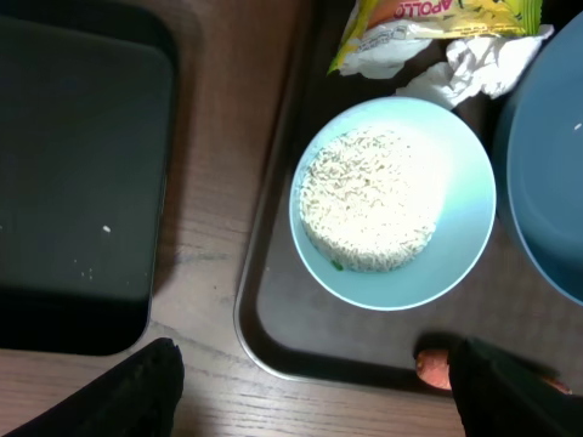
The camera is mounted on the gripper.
Is the surface at x=519, y=21 in excess of 30 centimetres from the lens? Write 1 for yes and 0 for no.
Answer:
0
From the camera's point of view, which is nearer: the surface at x=474, y=41 or the surface at x=436, y=203? Answer in a sentence.
Answer:
Of the surface at x=474, y=41 and the surface at x=436, y=203, the one in front from the camera's view is the surface at x=474, y=41.
Guess how far the surface at x=233, y=271 is from the lens. Answer in a sentence.
Answer:
The distance from the camera to the surface at x=233, y=271 is 26.3 centimetres.
Is the separation between the surface at x=94, y=181 and the camera under 33 centimetres? Write 1 for yes and 0 for no.
Answer:
1
Estimate the camera's range to the surface at x=361, y=121. Answer in a sentence.
Answer:
The surface at x=361, y=121 has a depth from the camera of 23.4 centimetres.
what depth is the surface at x=269, y=162 at
Answer in a sentence.
Answer:
From the lens, the surface at x=269, y=162 is about 25.4 centimetres away.
The surface at x=361, y=121 is how far from the surface at x=519, y=21? Answer in a sentence.
Answer:
Measured in 3D, the distance from the surface at x=519, y=21 to the surface at x=361, y=121 is 9.8 centimetres.
